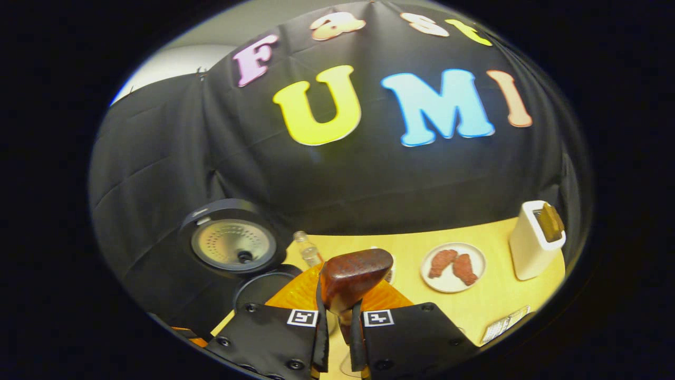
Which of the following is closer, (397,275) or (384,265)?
(384,265)

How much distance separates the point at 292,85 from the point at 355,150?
0.38 m

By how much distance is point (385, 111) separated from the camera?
48.0cm

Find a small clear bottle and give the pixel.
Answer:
[308, 249]

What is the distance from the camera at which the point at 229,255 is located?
0.31m

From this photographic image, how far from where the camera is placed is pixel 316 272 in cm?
11.5

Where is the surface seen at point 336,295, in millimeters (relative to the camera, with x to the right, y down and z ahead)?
(-1, 57, 70)

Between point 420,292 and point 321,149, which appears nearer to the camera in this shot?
point 420,292

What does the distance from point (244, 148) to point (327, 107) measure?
0.44 m

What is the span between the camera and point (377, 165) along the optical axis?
0.57 metres

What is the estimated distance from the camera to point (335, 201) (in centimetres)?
68.4

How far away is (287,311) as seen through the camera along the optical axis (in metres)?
0.06

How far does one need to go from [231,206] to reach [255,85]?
0.66 m

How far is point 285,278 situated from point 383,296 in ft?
1.17

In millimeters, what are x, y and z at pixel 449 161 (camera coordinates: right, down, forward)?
(383, -125, 485)

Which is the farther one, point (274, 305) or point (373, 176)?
point (373, 176)

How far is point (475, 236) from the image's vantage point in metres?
0.43

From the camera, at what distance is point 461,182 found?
49.7 centimetres
